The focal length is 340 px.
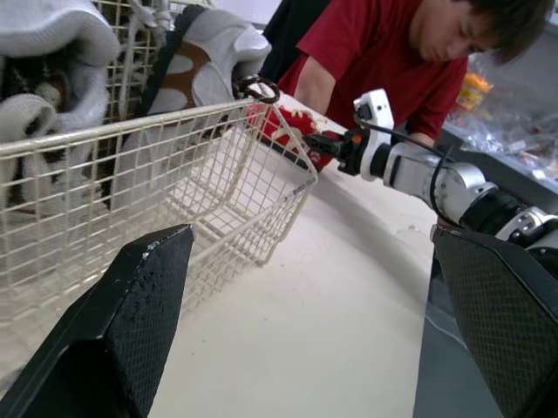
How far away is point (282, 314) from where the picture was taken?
283 mm

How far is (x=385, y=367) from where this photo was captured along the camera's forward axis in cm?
28.0

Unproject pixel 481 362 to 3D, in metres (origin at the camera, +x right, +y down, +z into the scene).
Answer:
(0.046, 0.036, 0.076)

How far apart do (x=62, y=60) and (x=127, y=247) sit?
0.099 meters

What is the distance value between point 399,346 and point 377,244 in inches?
5.51

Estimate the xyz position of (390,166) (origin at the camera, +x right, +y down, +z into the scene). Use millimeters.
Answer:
(137, -49, 425)

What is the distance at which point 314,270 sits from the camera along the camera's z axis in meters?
0.341

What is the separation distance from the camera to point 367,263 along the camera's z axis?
0.383 metres

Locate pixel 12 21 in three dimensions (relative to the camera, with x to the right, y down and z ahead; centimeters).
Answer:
(-9.0, -6.2, 11.2)

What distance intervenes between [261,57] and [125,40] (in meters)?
0.082

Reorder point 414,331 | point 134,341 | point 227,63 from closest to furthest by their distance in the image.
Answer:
point 134,341 → point 227,63 → point 414,331

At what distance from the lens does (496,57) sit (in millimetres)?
704

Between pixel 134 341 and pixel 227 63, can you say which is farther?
pixel 227 63

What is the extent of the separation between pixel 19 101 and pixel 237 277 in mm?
209

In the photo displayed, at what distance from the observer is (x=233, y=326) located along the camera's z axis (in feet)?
0.835

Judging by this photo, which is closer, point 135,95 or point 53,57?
point 53,57

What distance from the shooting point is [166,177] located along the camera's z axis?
235 millimetres

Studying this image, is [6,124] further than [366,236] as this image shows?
No

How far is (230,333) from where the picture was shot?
0.250 metres

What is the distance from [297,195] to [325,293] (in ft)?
0.351

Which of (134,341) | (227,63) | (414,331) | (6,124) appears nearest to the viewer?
(134,341)

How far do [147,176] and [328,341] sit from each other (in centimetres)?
19.1

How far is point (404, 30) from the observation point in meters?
0.797
